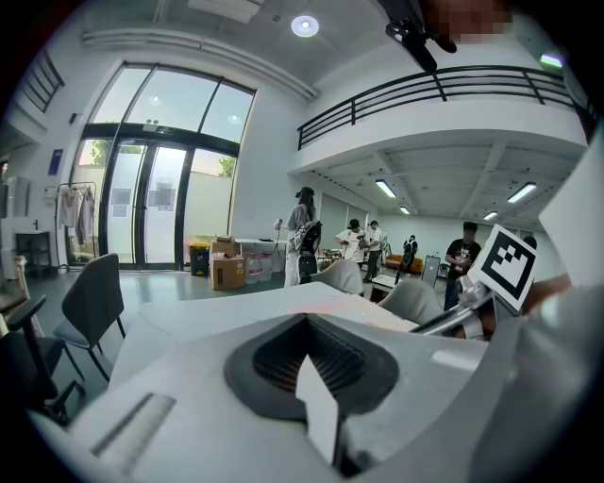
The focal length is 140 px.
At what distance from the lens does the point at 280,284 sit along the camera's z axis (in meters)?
2.408

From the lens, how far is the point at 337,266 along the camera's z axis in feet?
4.060

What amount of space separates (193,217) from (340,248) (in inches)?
161.29

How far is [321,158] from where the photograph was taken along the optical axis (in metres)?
2.293

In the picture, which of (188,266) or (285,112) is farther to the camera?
(285,112)

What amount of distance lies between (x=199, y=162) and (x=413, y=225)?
6574mm

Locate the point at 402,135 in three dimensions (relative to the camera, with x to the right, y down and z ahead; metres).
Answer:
(1.215, -1.343, 1.293)

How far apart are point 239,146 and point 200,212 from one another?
5.091 feet

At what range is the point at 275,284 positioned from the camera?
7.809ft

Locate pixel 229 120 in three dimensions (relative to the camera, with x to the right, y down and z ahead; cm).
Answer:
(-154.2, -259.1, 222.0)

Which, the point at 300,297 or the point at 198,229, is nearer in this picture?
the point at 300,297

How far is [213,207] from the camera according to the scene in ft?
8.004

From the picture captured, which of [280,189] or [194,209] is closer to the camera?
[194,209]

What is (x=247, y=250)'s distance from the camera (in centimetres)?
242.3

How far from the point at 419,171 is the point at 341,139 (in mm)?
1682

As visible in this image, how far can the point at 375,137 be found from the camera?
5.107 feet

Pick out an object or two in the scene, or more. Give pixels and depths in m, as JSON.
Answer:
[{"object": "cardboard box", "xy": [226, 270], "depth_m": 1.891}]

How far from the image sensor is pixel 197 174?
215.7 centimetres
